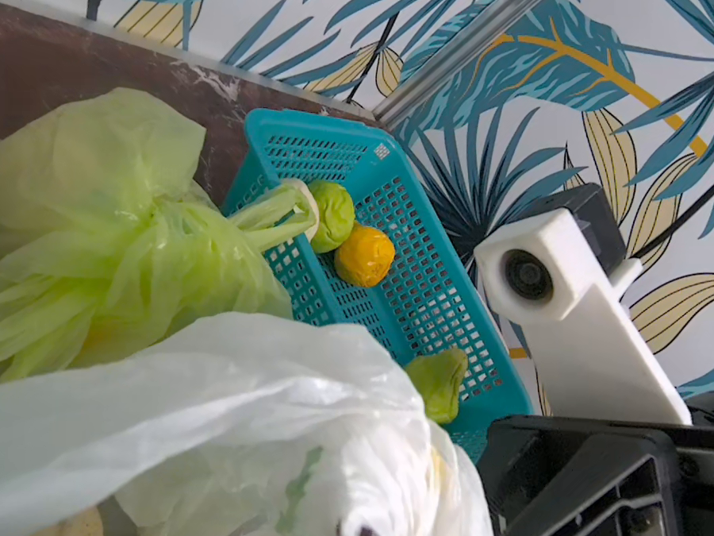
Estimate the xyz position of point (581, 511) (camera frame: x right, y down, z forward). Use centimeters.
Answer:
(6.4, 6.5, 15.4)

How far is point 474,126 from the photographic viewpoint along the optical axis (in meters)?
0.888

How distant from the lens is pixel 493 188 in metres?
0.872

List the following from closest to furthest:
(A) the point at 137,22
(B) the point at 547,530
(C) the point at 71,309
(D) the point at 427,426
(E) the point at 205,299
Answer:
1. (D) the point at 427,426
2. (B) the point at 547,530
3. (C) the point at 71,309
4. (E) the point at 205,299
5. (A) the point at 137,22

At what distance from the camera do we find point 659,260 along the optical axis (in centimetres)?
74.1

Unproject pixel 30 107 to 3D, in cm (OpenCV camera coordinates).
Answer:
(-25.0, -11.5, 40.7)

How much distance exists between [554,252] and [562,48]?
0.748 meters

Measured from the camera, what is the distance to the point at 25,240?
0.271 m

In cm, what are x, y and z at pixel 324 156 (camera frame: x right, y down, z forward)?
(-3.4, -11.0, 55.6)

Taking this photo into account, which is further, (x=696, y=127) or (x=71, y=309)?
(x=696, y=127)

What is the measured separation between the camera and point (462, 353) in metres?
0.553

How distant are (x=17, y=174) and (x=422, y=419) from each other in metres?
0.267

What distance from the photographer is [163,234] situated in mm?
261

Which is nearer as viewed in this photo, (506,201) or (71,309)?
(71,309)

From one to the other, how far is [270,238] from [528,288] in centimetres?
20.3

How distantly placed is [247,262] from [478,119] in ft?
2.253

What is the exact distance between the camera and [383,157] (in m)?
0.624

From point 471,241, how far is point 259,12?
0.477 m

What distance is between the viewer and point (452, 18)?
0.825 metres

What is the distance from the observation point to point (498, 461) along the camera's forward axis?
0.618 ft

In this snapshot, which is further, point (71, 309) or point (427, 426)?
point (71, 309)

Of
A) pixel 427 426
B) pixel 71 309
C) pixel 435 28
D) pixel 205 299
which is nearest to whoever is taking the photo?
pixel 427 426

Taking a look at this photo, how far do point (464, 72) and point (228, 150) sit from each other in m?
0.497
